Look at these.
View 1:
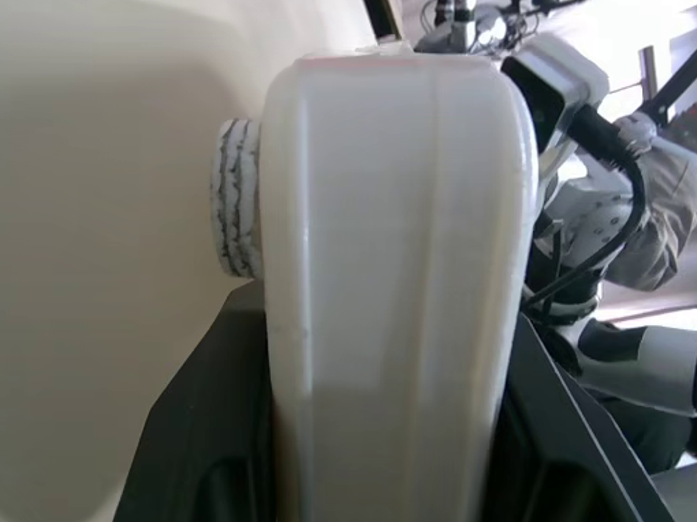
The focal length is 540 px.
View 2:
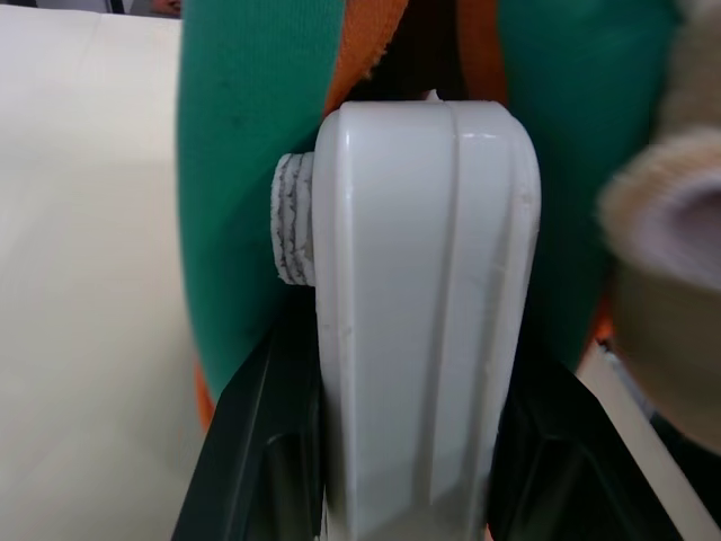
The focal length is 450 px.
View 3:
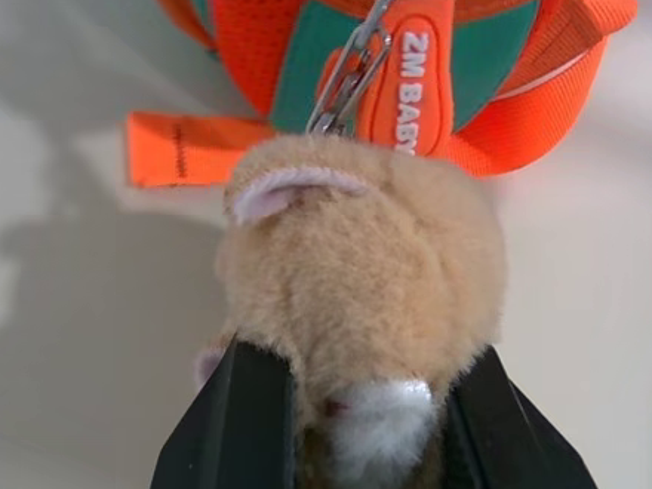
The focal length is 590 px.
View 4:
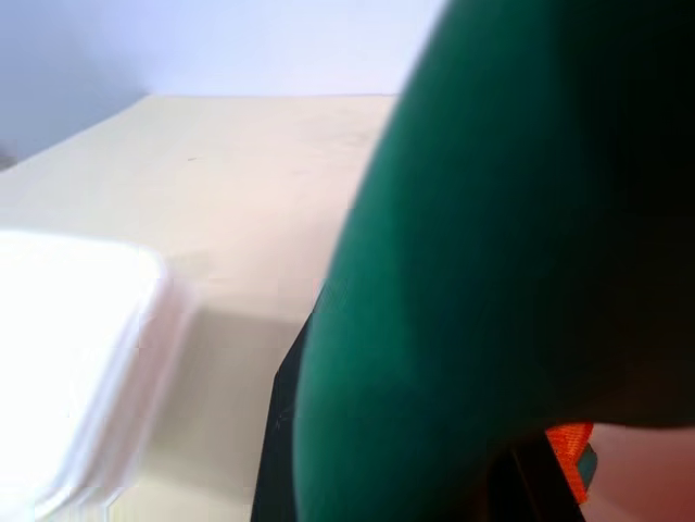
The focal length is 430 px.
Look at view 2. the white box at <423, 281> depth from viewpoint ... 6.0cm
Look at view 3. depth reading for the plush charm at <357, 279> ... 7.2cm
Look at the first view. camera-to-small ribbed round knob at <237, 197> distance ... 6.3cm
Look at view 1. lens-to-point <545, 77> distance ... 22.7cm
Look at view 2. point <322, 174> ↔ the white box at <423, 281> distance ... 2.0cm
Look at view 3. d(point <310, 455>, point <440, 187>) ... 3.8cm
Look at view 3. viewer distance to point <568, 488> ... 6.2cm
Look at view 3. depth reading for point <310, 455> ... 7.1cm
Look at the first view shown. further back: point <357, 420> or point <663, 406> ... point <663, 406>
